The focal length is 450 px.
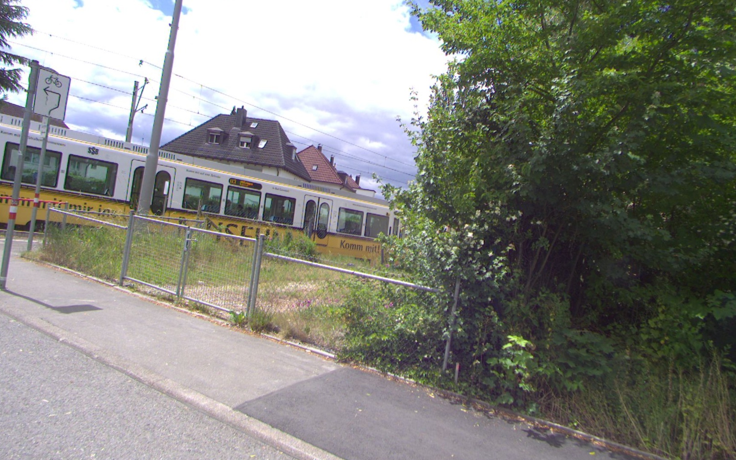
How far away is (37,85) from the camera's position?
6146 millimetres

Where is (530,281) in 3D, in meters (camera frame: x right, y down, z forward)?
(1.73, 0.53, 4.81)

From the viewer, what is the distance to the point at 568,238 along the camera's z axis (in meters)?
4.61

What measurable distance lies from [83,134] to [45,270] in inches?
381

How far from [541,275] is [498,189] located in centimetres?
101

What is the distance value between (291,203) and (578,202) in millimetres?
16749

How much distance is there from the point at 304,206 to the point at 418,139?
61.8ft

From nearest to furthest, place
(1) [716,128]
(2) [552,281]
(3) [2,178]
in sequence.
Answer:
(1) [716,128]
(2) [552,281]
(3) [2,178]

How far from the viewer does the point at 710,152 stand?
14.3ft

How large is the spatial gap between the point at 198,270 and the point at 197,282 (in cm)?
107

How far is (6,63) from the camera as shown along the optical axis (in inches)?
904

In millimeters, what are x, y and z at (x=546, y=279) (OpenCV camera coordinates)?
(2008, 533, 5090)

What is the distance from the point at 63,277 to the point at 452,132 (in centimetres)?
688

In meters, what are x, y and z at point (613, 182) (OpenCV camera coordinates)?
(2.31, -0.43, 4.26)

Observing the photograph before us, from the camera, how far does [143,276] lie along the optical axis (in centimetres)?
782

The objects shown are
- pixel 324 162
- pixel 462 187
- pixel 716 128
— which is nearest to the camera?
pixel 716 128

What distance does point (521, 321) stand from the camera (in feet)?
14.4

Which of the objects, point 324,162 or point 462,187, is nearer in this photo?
point 462,187

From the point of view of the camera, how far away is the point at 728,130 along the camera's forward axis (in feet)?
14.3

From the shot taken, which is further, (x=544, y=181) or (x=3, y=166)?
(x=3, y=166)

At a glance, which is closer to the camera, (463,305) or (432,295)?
(463,305)

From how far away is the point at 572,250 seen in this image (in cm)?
555

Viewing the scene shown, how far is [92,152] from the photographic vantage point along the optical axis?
1550 cm
